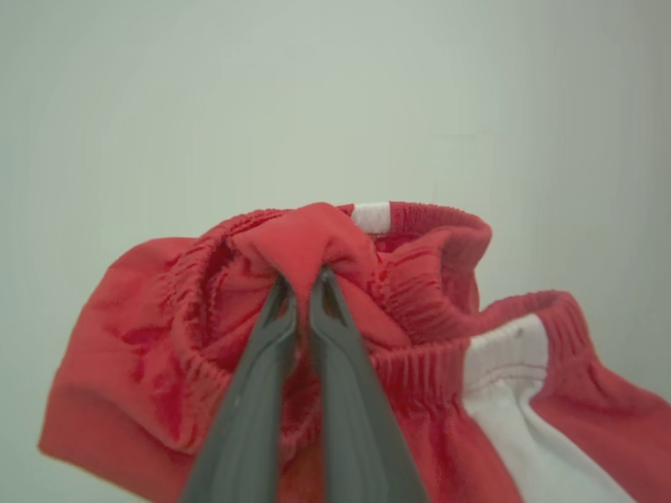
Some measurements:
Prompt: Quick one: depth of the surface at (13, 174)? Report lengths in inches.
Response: roughly 12.0 in

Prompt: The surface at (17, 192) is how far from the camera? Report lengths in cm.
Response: roughly 30.6 cm

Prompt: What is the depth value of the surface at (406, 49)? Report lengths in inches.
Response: roughly 19.2 in

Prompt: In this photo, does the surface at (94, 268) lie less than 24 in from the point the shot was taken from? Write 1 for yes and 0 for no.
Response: 1

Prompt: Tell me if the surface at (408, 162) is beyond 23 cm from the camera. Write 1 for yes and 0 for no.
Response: 1

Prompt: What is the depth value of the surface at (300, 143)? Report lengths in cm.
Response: roughly 43.4 cm

